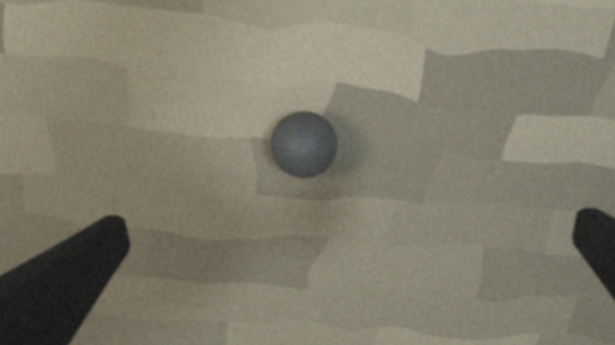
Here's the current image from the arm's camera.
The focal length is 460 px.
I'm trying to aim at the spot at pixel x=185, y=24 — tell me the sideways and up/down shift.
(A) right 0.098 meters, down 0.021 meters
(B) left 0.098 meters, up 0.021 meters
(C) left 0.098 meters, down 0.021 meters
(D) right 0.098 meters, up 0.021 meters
(B) left 0.098 meters, up 0.021 meters
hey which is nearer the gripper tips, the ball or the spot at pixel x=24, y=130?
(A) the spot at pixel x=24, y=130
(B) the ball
(B) the ball
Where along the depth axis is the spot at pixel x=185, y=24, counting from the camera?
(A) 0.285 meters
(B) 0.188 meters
(A) 0.285 meters
